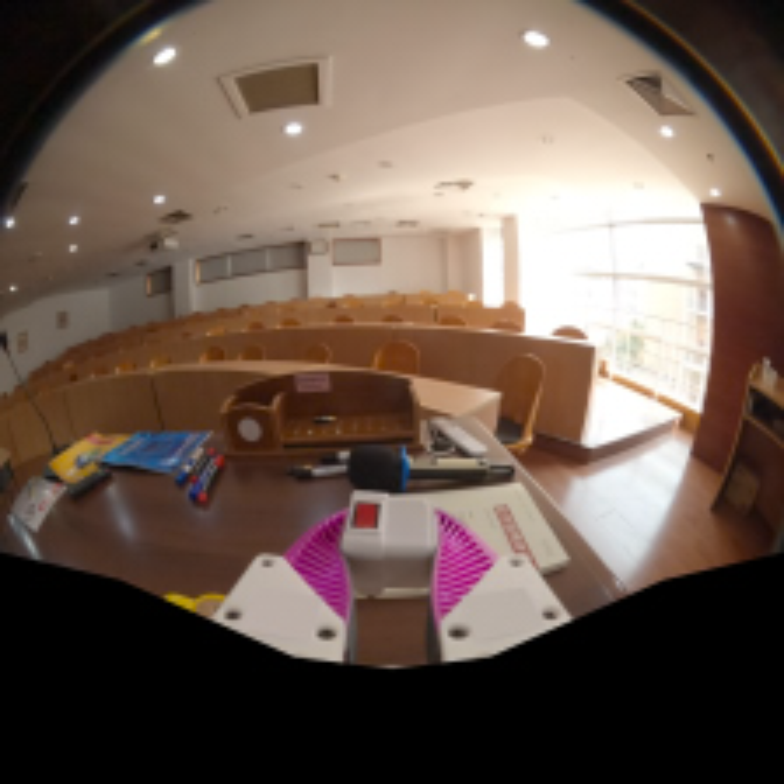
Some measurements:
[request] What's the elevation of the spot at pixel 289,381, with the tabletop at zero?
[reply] 4.6 in
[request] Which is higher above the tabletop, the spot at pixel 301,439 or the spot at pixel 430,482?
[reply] The spot at pixel 301,439
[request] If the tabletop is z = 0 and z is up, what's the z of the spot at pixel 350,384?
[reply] 4.0 in
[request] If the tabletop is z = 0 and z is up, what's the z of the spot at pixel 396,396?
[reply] 2.8 in
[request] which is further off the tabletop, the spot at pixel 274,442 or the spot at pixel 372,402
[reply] The spot at pixel 372,402
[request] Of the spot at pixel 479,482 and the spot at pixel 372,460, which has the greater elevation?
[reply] The spot at pixel 372,460
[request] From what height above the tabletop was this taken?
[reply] 11.8 in
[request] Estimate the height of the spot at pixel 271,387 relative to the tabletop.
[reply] 4.2 in
